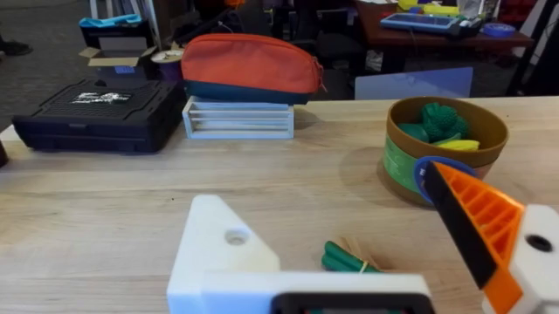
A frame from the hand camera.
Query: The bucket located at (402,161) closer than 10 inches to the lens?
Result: Nope.
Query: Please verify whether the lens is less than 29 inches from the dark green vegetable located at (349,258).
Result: Yep.
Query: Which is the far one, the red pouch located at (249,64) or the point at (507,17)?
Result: The point at (507,17).
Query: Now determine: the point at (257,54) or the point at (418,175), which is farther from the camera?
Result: The point at (257,54).
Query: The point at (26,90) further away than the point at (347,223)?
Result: Yep.
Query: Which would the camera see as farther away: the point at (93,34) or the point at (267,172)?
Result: The point at (93,34).
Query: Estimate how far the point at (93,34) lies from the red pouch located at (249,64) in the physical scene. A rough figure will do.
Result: Roughly 116 inches.
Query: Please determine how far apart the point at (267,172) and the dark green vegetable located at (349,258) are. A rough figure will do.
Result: Roughly 7 inches.
